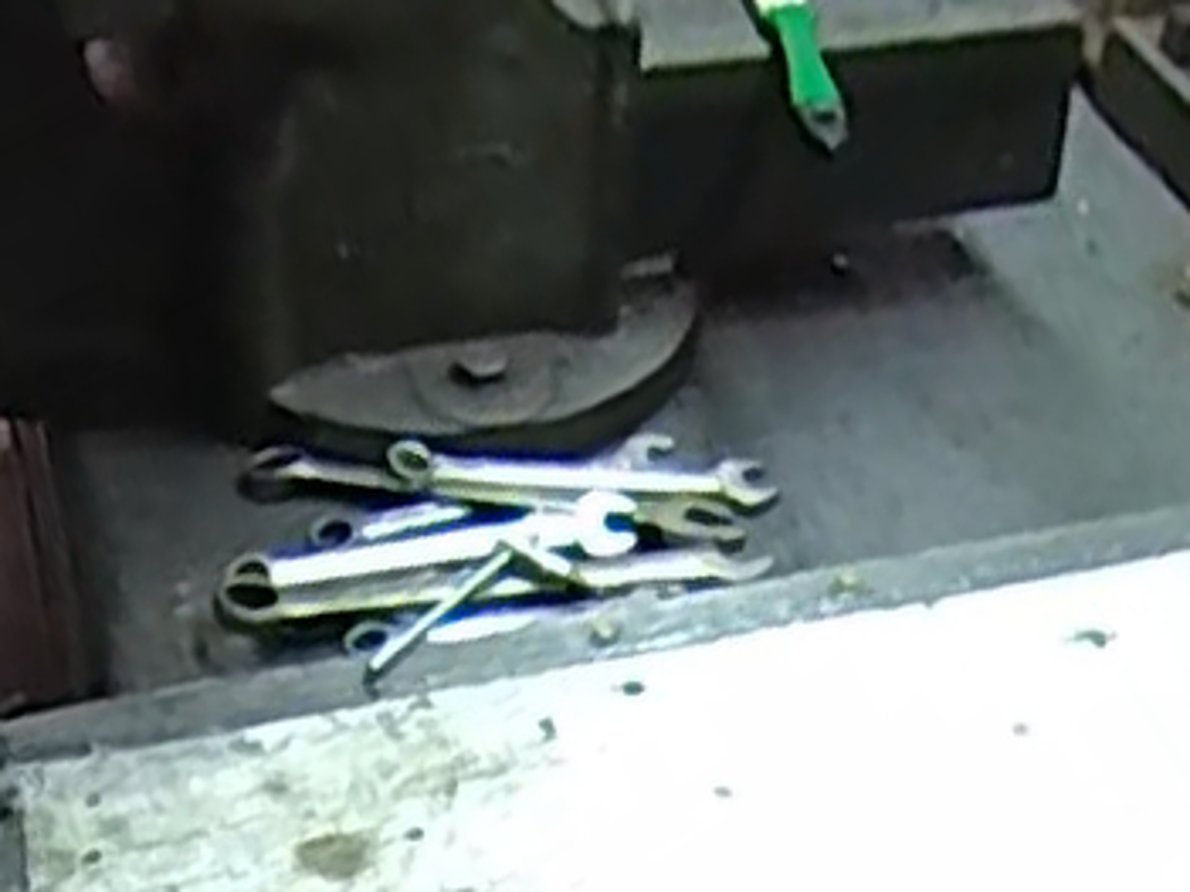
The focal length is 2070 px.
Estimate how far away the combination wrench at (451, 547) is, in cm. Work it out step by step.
Edge pixels: (217, 602), (629, 529)
Actual size across the line of sight ≈ 17.5 cm
Apparent size = sqrt((629 - 217)^2 + (602 - 529)^2) = 418 px
Distance from the camera = focal length * actual size / apparent size = 2070 * 17.5 / 418 = 86.7 cm
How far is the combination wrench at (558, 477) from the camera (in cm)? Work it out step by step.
Edge pixels: (387, 465), (778, 490)
Actual size across the line of sight ≈ 17.1 cm
Apparent size = sqrt((778 - 387)^2 + (490 - 465)^2) = 392 px
Distance from the camera = focal length * actual size / apparent size = 2070 * 17.1 / 392 = 90.3 cm
